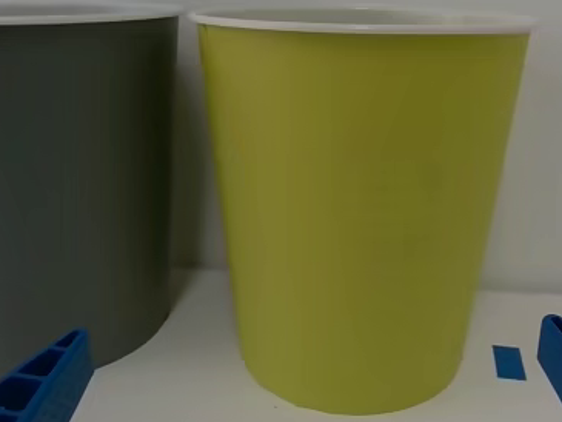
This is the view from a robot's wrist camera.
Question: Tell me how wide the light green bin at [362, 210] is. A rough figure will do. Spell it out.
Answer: Sixteen centimetres

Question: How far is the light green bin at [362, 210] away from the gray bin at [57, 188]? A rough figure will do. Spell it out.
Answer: Eighteen centimetres

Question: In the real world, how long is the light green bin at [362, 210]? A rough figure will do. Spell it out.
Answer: Twenty-eight centimetres

